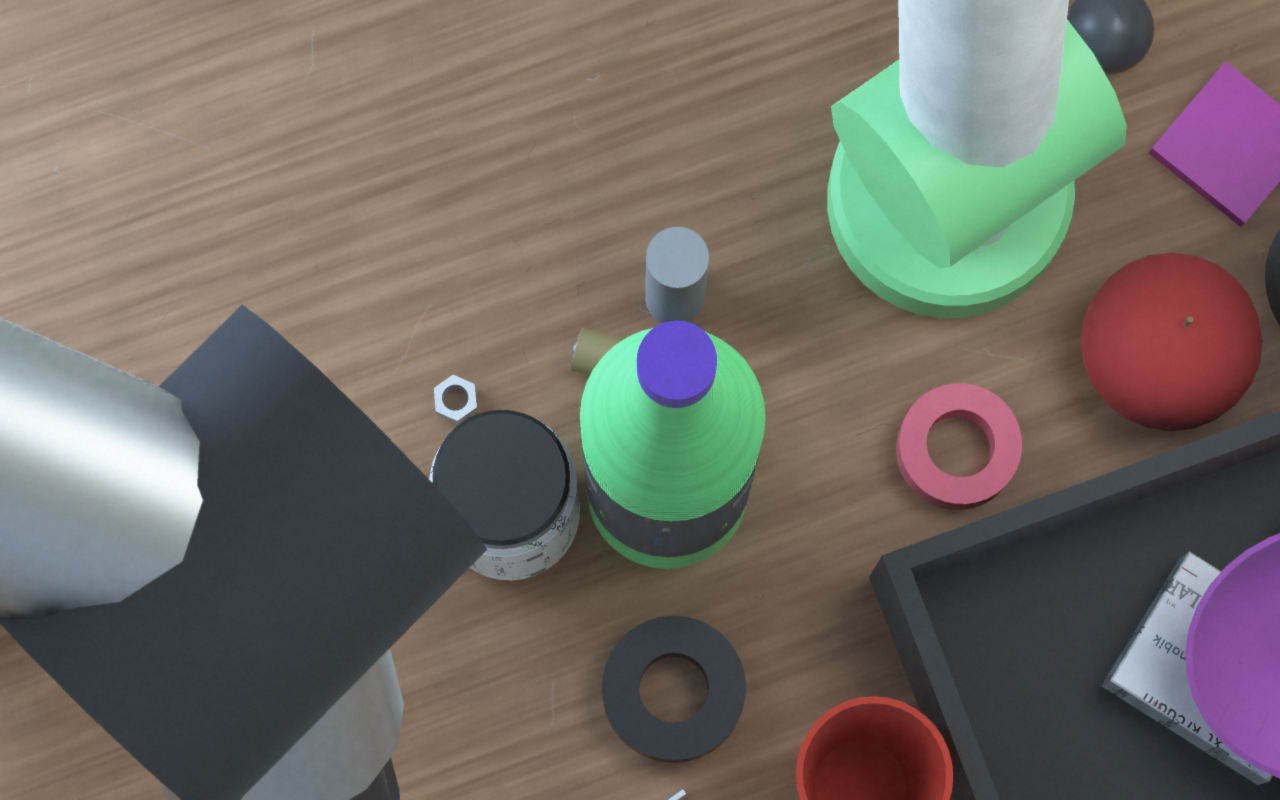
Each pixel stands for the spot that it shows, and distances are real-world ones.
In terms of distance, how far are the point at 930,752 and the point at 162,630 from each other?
60.3 centimetres

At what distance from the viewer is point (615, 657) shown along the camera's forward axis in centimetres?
137.1

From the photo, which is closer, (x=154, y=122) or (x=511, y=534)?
(x=511, y=534)

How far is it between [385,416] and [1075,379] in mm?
327

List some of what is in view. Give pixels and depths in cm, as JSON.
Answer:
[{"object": "cylinder", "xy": [676, 275], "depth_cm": 134.2}, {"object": "jar", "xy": [510, 491], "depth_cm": 129.9}]

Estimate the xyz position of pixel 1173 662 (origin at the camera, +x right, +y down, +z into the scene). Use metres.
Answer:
(0.243, 0.119, 1.360)

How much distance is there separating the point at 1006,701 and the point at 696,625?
149 millimetres

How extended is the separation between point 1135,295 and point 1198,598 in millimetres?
142

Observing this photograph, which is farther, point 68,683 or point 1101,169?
point 1101,169

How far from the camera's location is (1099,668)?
4.551 ft

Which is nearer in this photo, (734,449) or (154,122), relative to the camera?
(734,449)

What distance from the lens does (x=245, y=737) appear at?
79.4cm

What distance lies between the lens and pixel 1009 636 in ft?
4.560

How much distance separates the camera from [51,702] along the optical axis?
1386mm

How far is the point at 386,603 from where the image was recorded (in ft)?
2.633

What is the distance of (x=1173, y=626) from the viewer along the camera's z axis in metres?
1.363

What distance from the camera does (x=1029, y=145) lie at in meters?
1.254

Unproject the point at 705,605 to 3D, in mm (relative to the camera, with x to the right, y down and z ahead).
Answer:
(31, 96, 1395)
